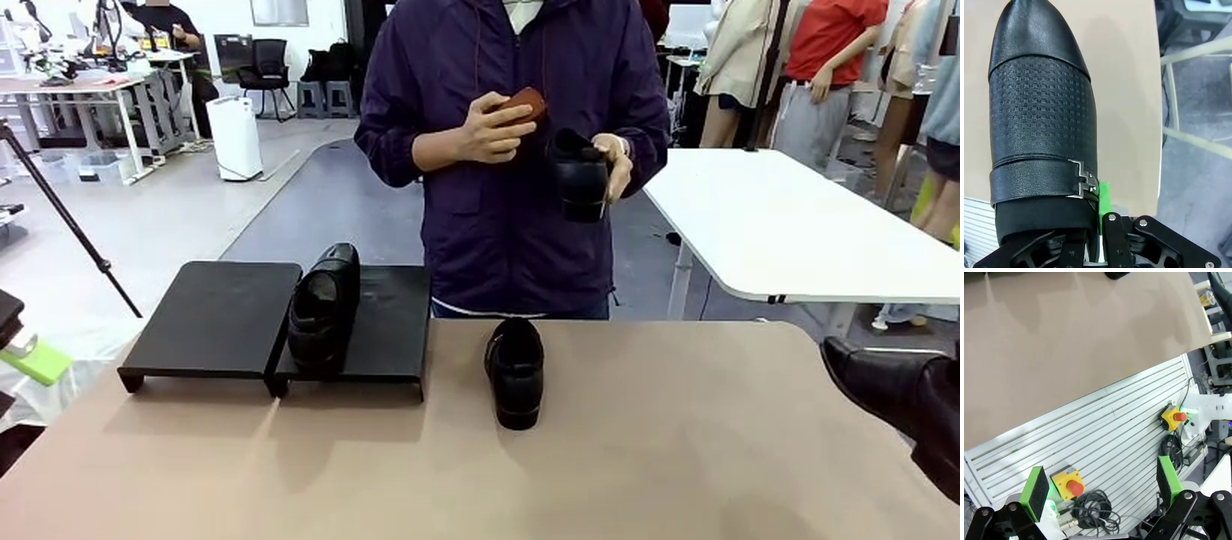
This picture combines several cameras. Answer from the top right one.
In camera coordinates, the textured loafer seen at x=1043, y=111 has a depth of 11.3 cm.
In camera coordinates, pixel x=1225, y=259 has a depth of 113.7 cm.
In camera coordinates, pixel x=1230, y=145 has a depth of 110.8 cm.
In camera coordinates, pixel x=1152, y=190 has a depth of 31.9 cm.
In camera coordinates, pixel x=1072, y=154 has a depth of 11.5 cm.
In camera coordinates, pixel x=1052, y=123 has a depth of 11.3 cm.
